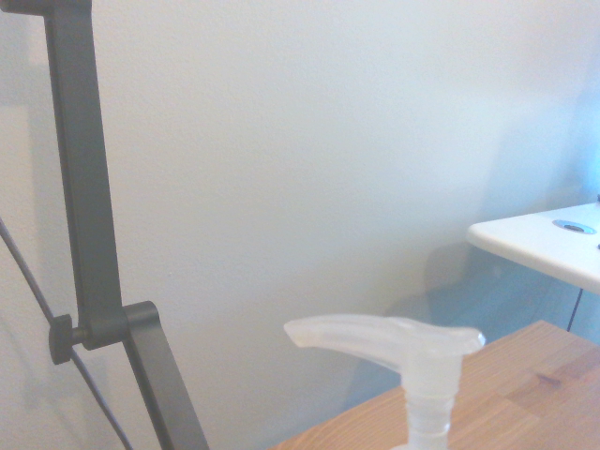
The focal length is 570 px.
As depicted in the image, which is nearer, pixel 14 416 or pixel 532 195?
pixel 14 416

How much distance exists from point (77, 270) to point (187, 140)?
0.231 m

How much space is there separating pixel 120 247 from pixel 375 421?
1.046ft

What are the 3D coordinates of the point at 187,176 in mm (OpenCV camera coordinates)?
(-117, -59, 608)

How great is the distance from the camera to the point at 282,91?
655mm

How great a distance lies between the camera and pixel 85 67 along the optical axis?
0.388m

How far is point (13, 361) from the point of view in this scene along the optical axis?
545 millimetres

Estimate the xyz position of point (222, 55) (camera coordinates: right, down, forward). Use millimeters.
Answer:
(-77, -182, 588)

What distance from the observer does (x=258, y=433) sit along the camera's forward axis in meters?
0.834

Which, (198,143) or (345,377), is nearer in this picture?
(198,143)

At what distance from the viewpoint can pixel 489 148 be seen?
1007 millimetres

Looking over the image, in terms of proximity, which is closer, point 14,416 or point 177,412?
point 177,412

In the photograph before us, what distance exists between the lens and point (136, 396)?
65.0 centimetres

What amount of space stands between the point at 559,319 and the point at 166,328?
47.28 inches

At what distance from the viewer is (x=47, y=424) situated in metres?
0.590

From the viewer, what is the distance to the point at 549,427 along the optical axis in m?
0.434

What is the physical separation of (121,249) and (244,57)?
24.0 cm

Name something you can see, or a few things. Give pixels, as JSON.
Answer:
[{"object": "sanitizer", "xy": [412, 361]}]
